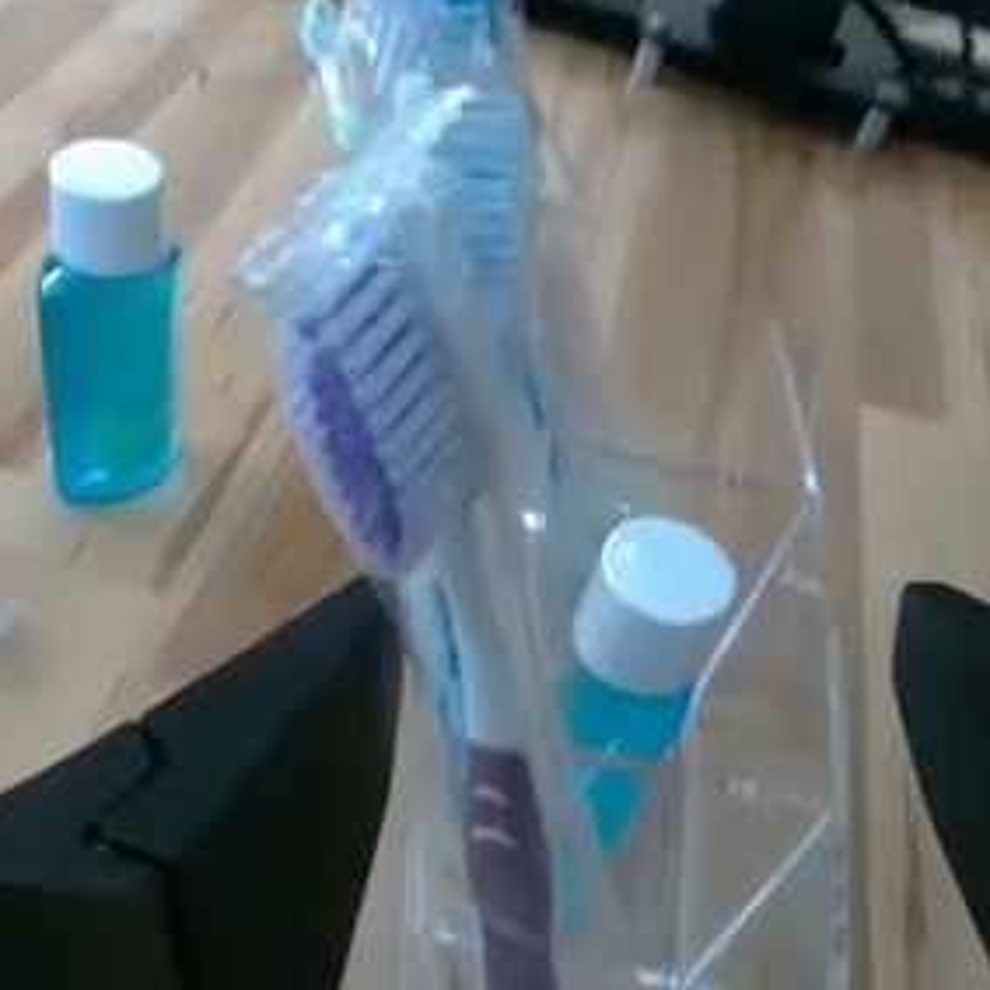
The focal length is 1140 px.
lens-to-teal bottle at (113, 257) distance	0.237 m.
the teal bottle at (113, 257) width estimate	0.029 m.
